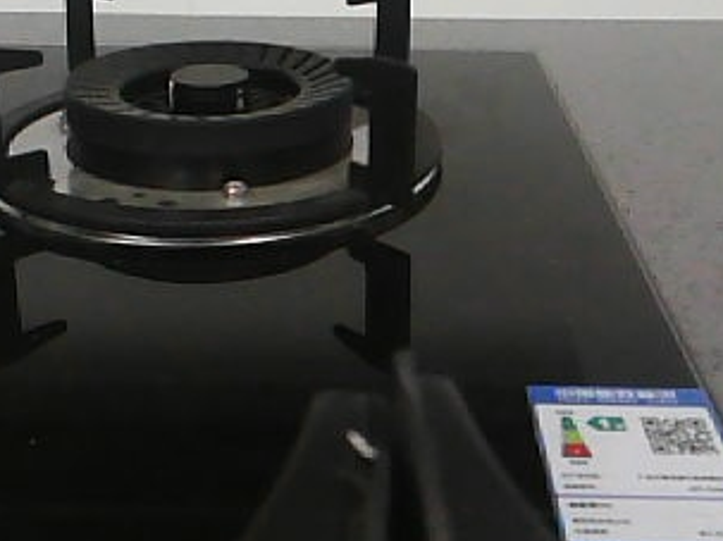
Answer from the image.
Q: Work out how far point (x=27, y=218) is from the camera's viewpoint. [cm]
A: Roughly 39.5 centimeters.
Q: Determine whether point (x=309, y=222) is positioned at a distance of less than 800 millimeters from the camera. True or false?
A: True.
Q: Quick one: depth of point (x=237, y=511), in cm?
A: Roughly 26.3 centimeters.
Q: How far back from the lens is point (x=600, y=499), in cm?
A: Roughly 26.7 centimeters.
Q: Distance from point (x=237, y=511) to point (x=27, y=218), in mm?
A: Roughly 172 millimeters.
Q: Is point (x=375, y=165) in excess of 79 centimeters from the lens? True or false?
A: False.
